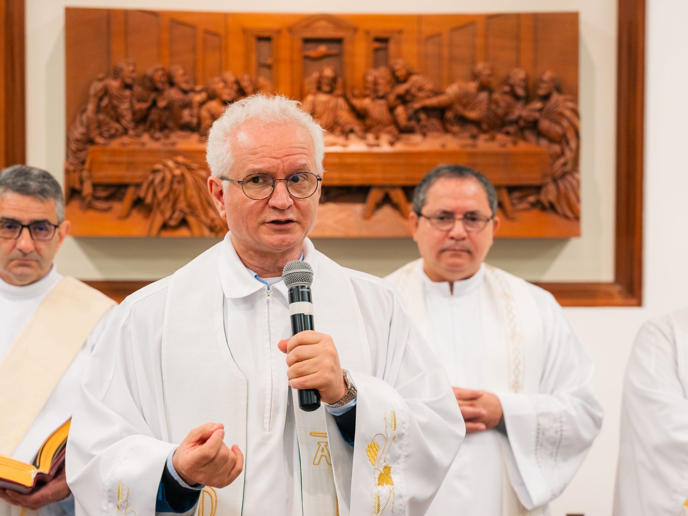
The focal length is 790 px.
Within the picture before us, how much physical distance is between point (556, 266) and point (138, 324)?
11.6 feet

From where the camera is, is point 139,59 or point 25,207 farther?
point 139,59

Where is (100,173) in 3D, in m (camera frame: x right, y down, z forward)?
(-1.48, -0.52, 4.90)

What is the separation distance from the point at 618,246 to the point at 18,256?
11.8 feet

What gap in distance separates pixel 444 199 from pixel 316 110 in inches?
67.8

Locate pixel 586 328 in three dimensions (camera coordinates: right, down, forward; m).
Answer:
(1.58, 0.46, 5.09)

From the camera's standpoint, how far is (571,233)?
4980mm

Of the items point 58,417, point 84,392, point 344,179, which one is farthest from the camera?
point 344,179

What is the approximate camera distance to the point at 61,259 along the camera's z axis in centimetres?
517

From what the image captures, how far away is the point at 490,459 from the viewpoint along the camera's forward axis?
131 inches

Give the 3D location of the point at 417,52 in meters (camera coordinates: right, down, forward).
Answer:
(0.47, -1.31, 5.02)

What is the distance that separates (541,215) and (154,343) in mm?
3316

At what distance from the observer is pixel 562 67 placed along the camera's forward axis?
4986mm

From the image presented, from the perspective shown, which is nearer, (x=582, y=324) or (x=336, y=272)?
(x=336, y=272)

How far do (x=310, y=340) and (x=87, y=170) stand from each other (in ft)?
11.4

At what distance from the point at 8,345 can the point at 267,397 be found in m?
1.86

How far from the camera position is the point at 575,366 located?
3529mm

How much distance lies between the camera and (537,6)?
16.9 feet

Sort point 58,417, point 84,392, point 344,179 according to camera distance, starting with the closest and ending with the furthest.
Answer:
point 84,392, point 58,417, point 344,179

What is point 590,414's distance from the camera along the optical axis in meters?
3.42

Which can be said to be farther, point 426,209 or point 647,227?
point 647,227

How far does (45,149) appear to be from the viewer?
5153 mm

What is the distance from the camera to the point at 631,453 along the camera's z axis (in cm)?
355
